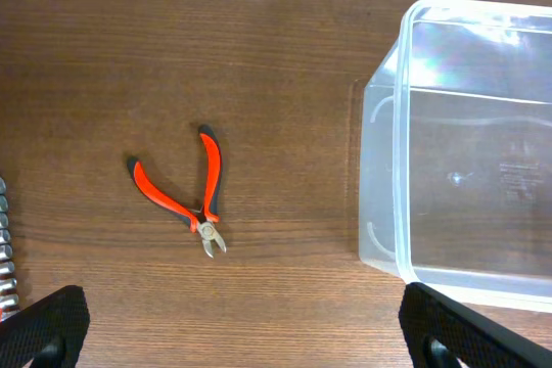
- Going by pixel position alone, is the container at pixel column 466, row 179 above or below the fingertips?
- above
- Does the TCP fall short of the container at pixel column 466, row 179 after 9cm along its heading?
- yes
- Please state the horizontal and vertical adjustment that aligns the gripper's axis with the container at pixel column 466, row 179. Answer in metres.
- right by 0.195m / down by 0.052m
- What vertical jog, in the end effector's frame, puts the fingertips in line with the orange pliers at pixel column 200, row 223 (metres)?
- down by 0.076m
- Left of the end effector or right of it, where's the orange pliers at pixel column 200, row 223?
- left
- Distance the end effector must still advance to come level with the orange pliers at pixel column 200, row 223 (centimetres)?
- 16.1cm
